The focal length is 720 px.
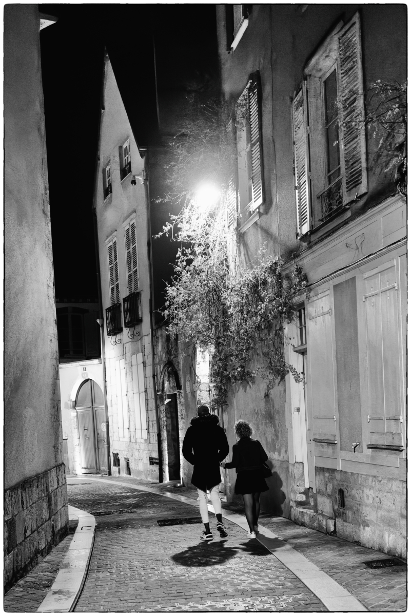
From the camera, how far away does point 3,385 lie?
5.96m

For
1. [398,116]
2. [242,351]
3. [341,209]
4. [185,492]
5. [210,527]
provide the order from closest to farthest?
[398,116]
[341,209]
[210,527]
[242,351]
[185,492]

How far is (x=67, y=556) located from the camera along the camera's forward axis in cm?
741

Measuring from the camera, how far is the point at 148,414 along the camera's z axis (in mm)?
17531

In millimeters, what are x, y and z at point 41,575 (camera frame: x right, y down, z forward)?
(-1481, 2413, 6461)

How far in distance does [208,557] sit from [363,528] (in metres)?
1.52

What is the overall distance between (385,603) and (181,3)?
224 inches

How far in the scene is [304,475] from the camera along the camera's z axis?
891cm

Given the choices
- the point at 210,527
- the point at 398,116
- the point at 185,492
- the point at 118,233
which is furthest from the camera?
the point at 118,233

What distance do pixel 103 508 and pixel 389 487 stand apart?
6.76 metres

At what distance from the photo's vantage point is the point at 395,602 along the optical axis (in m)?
4.91

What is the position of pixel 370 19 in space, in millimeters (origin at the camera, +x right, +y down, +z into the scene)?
(1535, -2677, 6656)

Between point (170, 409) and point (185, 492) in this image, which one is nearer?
point (185, 492)

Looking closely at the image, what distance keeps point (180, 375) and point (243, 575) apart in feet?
30.5

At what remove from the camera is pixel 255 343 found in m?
10.4

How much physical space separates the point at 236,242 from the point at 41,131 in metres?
4.00

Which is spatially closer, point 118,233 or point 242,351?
point 242,351

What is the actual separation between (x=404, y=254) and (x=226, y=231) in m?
6.11

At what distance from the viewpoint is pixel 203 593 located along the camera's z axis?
5531 mm

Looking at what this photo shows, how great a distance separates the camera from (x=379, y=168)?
6594 millimetres

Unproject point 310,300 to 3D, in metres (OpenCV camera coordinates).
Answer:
(1.24, -0.09, 8.46)

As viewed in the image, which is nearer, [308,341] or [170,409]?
[308,341]

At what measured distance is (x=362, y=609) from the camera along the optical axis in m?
4.87
